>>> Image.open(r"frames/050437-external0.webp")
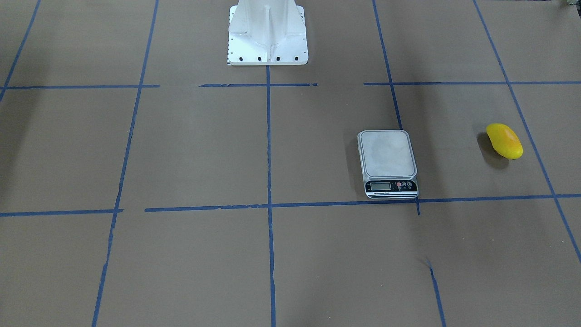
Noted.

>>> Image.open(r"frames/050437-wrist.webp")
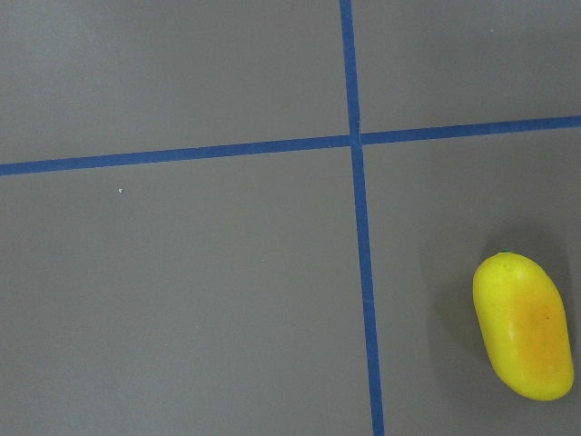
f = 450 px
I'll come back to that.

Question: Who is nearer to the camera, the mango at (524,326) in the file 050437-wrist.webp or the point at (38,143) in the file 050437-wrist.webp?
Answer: the mango at (524,326) in the file 050437-wrist.webp

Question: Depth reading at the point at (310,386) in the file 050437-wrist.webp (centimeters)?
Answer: 38.1 centimetres

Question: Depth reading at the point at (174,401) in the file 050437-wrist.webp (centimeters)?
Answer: 38.3 centimetres

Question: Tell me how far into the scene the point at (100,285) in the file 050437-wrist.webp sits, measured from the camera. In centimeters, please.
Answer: 38.4 centimetres

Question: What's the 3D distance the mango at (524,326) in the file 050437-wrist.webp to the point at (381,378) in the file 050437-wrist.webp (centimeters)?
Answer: 12.7 centimetres

